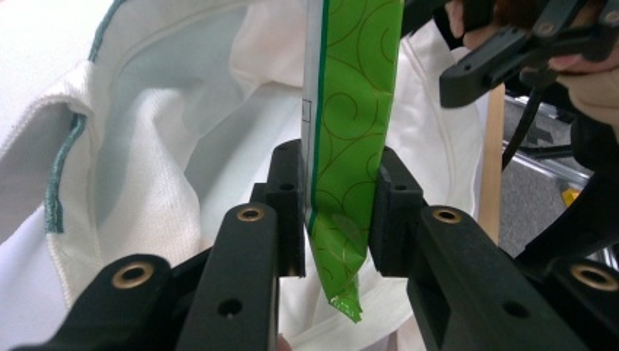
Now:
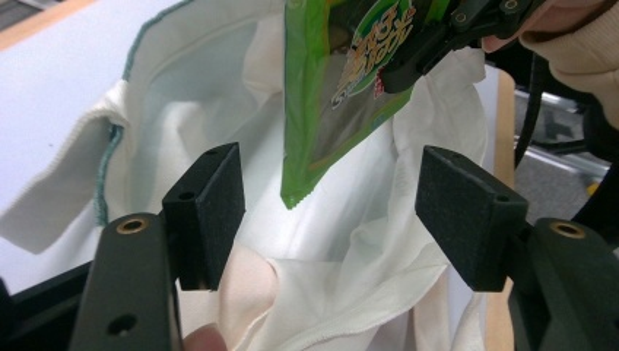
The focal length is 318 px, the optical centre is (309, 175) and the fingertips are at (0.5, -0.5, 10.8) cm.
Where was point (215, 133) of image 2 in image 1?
[196, 124]
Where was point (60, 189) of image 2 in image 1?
[8, 184]
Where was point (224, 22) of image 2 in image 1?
[210, 4]
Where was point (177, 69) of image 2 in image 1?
[155, 52]
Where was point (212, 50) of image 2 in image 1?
[196, 33]
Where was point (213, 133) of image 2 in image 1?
[195, 124]
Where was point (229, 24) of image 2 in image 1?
[217, 6]
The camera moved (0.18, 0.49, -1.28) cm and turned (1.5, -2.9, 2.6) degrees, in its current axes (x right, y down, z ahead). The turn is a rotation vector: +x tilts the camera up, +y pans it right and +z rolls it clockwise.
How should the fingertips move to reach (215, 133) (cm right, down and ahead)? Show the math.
Same point in image 1: (196, 124)
Lens distortion: small
With the camera's turn undone = (196, 124) rotated by (-1.5, 2.9, -2.6) degrees = (212, 138)
Shift in y = 138 − 133 = 5 px, too small to triangulate
Depth by eye ≈ 24.4 cm
Right of the camera = (x − centre x) × depth ÷ focal length = (215 − 309) × 24.4 ÷ 318 = -7.2 cm
Down from the camera = (y − centre y) × depth ÷ focal length = (133 − 175) × 24.4 ÷ 318 = -3.2 cm
Offset = (right, down, depth) − fingertips = (-7.2, -3.2, 24.4) − (0.5, -0.5, 10.8) = (-7.7, -2.7, 13.6) cm
Between the fingers? no
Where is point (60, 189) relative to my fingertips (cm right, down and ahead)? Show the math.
Same point in image 1: (8, 184)
Lens distortion: small
With the camera's turn undone = (8, 184) rotated by (-1.5, 2.9, -2.6) degrees = (38, 204)
Shift in x = 38 − 60 = -22 px
Pixels from centre = 38 − 309 = -271 px
Depth = (focal length × move right − pixels from centre × move ahead) ÷ shift = (318 × 0.18 − (-271) × (-1.28)) ÷ (-22) = (57.24 − 346.88) ÷ (-22) = -289.64 ÷ (-22) = 13.2 cm
Right of the camera ≈ -10.5 cm
Down from the camera ≈ 0.6 cm
Offset = (right, down, depth) − fingertips = (-10.5, 0.6, 13.2) − (0.5, -0.5, 10.8) = (-11.0, 1.1, 2.4) cm
Between the fingers? no
